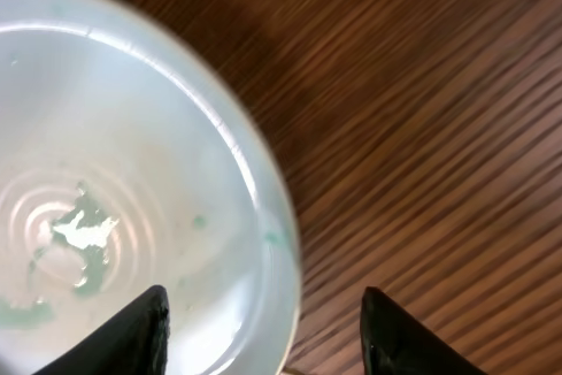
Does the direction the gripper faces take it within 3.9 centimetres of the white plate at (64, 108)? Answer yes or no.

no

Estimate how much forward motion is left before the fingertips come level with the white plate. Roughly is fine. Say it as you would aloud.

four centimetres

